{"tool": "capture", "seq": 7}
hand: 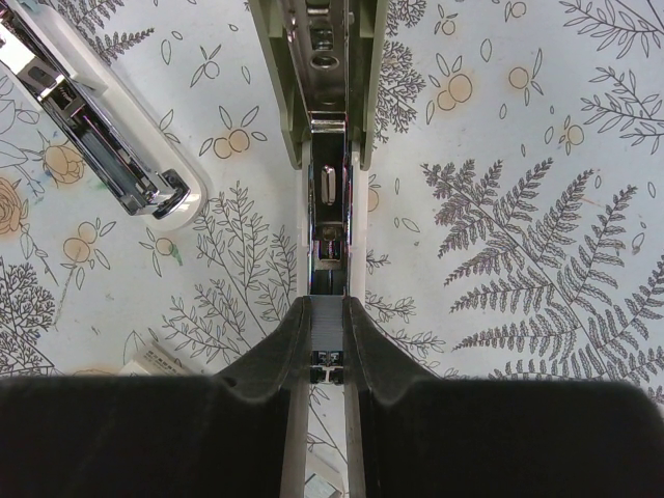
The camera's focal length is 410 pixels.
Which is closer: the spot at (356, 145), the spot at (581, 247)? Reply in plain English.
From the camera's viewpoint, the closer of the spot at (356, 145) and the spot at (581, 247) is the spot at (356, 145).
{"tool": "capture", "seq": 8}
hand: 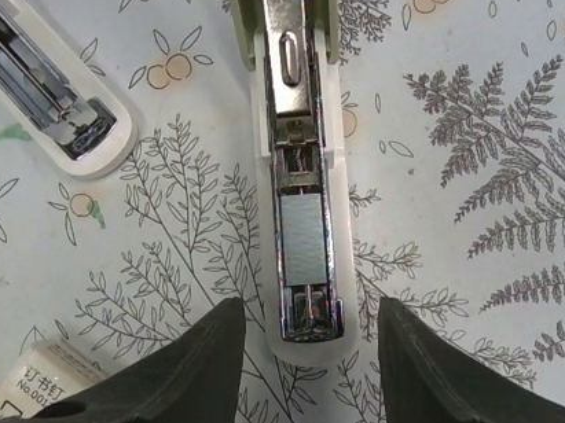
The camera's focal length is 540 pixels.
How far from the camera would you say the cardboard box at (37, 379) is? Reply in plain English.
From the viewpoint of this photo, the cardboard box at (37, 379) is 16.2 centimetres away.
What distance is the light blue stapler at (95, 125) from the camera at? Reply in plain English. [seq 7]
Along the camera's viewing axis, the light blue stapler at (95, 125) is 15.4 centimetres out.
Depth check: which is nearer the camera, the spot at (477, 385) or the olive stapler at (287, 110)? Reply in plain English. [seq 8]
Between the spot at (477, 385) and the olive stapler at (287, 110), the one more in the foreground is the spot at (477, 385).
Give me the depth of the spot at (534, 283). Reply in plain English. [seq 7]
The spot at (534, 283) is at a depth of 17.9 centimetres.
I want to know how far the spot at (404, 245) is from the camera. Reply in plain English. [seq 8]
The distance between the lens and the spot at (404, 245) is 17.8 centimetres.
